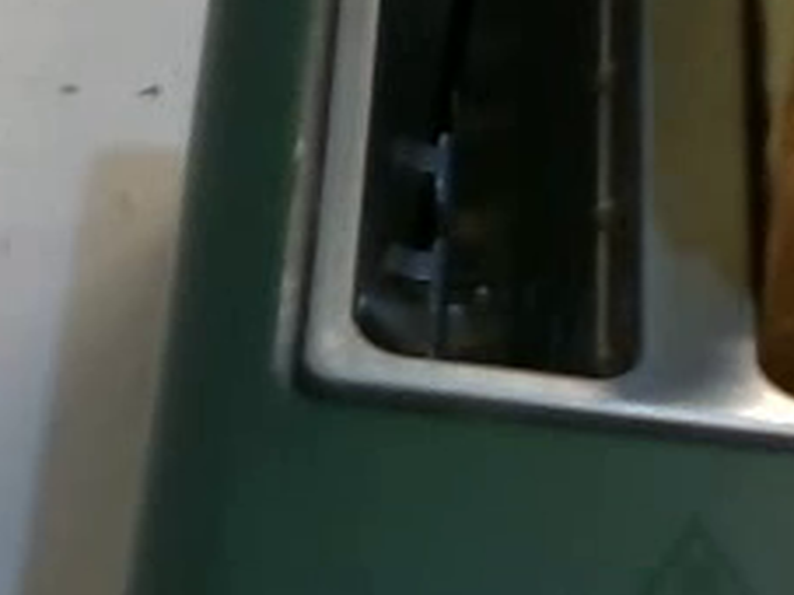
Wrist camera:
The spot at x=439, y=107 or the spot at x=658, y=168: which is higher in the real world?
the spot at x=658, y=168
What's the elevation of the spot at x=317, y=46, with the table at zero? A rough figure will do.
158 mm
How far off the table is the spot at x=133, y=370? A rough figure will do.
0 mm
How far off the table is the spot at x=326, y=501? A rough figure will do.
159 mm
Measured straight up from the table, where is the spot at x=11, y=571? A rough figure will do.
0 mm
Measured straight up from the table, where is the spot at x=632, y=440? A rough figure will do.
160 mm
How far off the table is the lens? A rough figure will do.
352 mm
